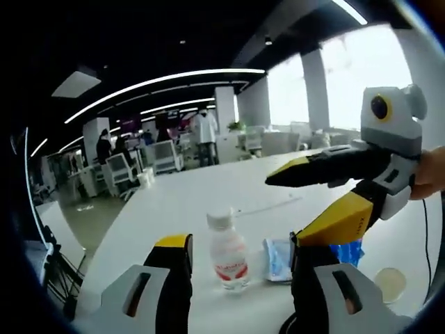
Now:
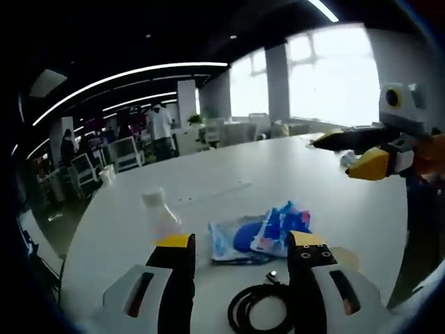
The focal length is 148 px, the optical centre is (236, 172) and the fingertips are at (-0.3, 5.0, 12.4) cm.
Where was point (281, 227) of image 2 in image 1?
[340, 251]
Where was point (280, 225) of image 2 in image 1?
[339, 246]
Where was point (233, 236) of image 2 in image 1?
[288, 254]
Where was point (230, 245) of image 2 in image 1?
[286, 264]
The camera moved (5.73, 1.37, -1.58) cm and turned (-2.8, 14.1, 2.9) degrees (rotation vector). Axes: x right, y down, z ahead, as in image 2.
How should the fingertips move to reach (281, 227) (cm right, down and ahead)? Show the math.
Match in image 1: (340, 251)
Lens distortion: too large to triangulate
Estimated depth ~ 25.9 cm
Right of the camera ~ 8.4 cm
Down from the camera ~ 10.6 cm
From the fingertips = (right, down, depth) - fingertips = (8.4, 10.6, 25.9) - (-0.3, 5.0, 12.4) = (8.7, 5.6, 13.5) cm
If I closed now, would that point be between the fingertips? no
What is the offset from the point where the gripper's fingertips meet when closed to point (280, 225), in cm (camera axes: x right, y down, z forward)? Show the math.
Match in image 1: (339, 246)
Lens distortion: too large to triangulate
Estimated depth ~ 26.8 cm
Right of the camera ~ 8.6 cm
Down from the camera ~ 10.5 cm
From the fingertips = (right, down, depth) - fingertips = (8.6, 10.5, 26.8) - (-0.3, 5.0, 12.4) = (8.9, 5.5, 14.4) cm
If I closed now, would that point be between the fingertips? no
